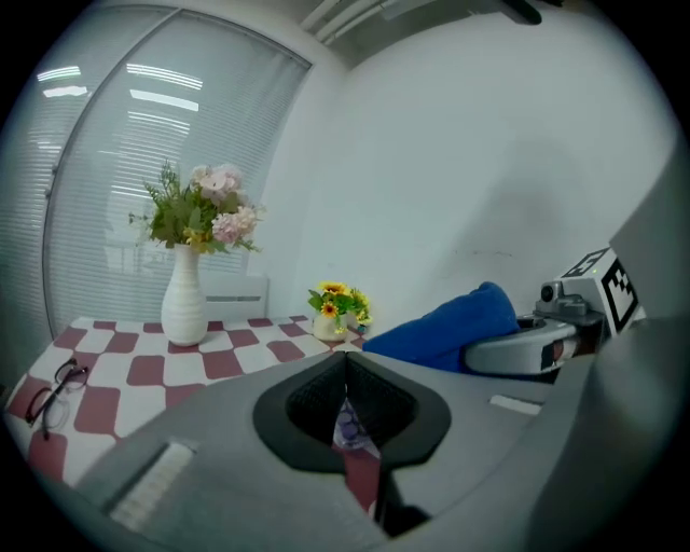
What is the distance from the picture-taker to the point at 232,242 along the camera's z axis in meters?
0.21

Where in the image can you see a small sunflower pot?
[336,314]

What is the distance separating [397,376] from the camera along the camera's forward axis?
7.1 cm

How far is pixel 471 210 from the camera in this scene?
340 mm

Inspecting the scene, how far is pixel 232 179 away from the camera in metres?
0.21

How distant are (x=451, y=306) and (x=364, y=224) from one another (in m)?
0.52

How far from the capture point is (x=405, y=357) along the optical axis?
115 millimetres

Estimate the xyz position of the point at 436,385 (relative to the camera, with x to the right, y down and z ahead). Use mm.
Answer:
(42, 51, 60)

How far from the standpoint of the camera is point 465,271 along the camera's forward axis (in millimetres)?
348

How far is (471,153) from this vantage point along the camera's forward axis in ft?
1.08

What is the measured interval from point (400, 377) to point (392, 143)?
73.6cm

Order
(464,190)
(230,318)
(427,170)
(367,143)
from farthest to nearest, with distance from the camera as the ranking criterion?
(230,318), (367,143), (427,170), (464,190)

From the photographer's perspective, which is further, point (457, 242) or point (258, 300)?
point (258, 300)

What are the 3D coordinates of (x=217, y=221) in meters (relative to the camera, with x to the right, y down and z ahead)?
(-0.173, -0.071, 0.183)

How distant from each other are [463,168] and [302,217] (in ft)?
2.57

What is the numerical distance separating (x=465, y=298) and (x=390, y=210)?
46.7 centimetres

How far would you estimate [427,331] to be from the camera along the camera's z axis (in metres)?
0.11

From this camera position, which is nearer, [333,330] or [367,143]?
[333,330]
